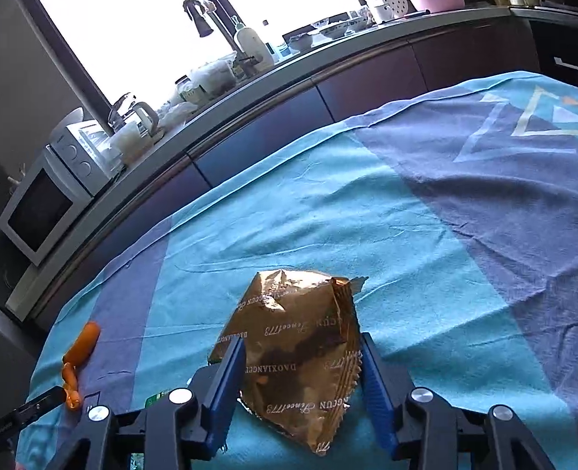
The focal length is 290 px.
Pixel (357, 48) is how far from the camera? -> 23.8 inches
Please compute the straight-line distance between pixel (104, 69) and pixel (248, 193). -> 47.9 inches
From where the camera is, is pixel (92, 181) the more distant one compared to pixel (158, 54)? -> No
